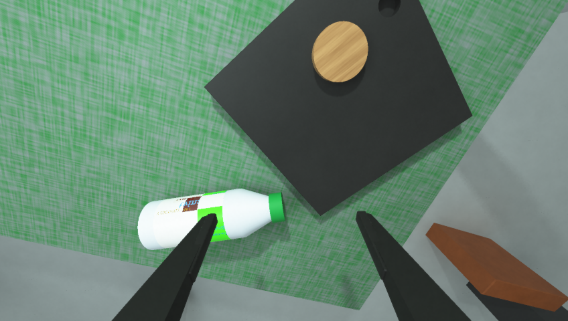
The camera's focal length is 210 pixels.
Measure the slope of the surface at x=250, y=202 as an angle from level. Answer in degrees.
~62°
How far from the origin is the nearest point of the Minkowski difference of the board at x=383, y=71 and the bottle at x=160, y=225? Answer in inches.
~0.5 inches
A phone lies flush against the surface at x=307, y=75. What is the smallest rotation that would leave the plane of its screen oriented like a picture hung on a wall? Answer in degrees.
~90°
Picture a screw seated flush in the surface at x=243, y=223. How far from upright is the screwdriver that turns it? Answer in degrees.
~24°
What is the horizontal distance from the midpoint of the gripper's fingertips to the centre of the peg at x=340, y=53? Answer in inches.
~4.3 inches
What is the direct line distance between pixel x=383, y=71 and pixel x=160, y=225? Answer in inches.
~9.6 inches
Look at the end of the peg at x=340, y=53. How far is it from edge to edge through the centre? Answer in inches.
~1.7 inches
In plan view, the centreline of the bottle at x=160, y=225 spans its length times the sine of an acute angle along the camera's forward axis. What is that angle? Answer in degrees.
~9°
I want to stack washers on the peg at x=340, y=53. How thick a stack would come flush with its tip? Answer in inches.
~0.4 inches
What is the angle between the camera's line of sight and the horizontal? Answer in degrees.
~69°
